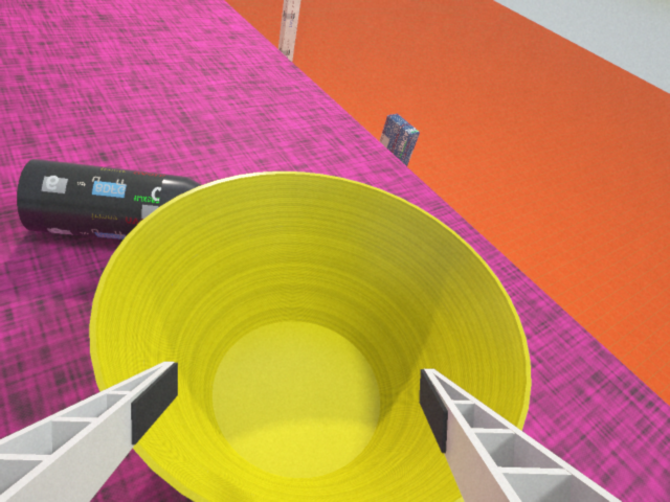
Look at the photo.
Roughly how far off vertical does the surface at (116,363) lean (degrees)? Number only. 28
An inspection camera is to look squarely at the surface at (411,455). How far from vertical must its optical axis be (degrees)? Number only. 62
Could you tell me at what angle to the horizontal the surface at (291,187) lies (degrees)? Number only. 62
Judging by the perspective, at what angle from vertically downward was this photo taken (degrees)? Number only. 47
